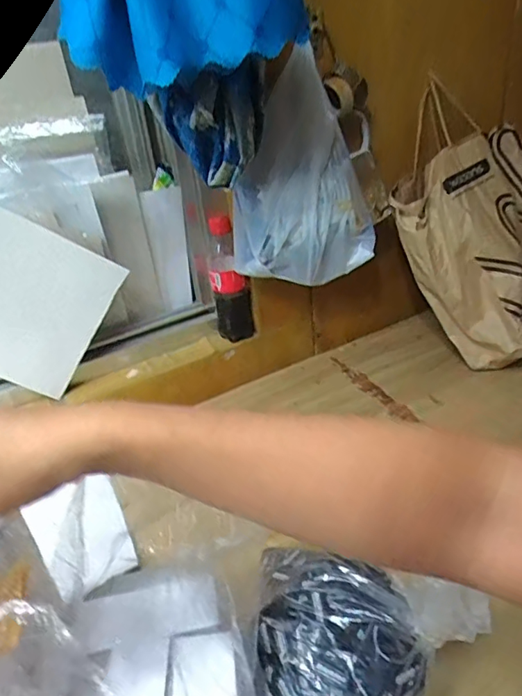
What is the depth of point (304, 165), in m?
0.631
